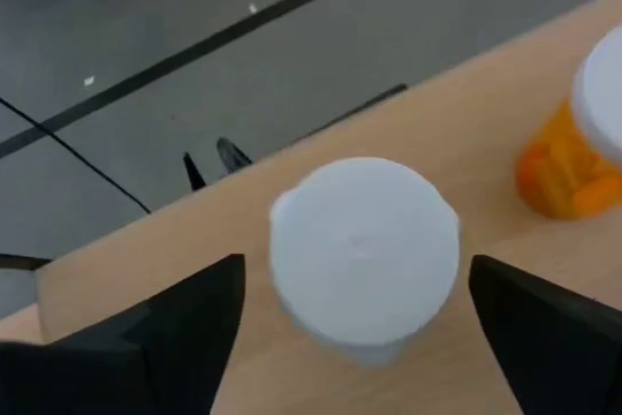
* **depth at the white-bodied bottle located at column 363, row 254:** 7.7 cm.
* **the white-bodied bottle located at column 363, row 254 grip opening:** 3.9 cm.
